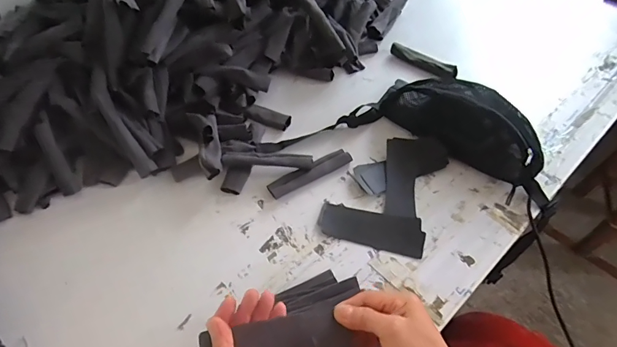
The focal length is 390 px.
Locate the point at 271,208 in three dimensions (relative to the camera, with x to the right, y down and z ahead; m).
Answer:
(-0.061, 0.058, 0.645)

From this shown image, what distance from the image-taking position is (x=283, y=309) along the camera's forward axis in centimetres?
40.2

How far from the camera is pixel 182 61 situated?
2.343ft

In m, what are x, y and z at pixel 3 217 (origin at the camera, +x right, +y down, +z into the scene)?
(-0.511, 0.075, 0.660)

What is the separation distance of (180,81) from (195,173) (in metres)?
0.179

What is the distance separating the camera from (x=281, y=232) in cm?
61.7

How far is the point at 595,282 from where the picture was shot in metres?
1.307

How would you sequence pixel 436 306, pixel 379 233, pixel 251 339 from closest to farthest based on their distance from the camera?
pixel 251 339 → pixel 436 306 → pixel 379 233

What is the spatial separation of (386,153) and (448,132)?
10.8 centimetres

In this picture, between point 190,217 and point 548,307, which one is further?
point 548,307

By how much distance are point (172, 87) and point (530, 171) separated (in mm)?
631

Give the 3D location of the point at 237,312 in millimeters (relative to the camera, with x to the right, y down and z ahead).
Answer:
(-71, 139, 394)

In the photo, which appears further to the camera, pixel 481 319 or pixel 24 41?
pixel 481 319

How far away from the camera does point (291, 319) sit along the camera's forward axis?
392 millimetres

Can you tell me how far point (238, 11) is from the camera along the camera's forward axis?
714 millimetres

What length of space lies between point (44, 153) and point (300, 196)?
17.22 inches

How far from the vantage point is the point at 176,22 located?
0.699 metres

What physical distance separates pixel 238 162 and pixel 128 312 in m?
0.279

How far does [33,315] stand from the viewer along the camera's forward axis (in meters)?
0.570

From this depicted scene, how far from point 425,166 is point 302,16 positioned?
0.388m

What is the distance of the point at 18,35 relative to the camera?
25.73 inches

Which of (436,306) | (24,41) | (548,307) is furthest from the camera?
(548,307)
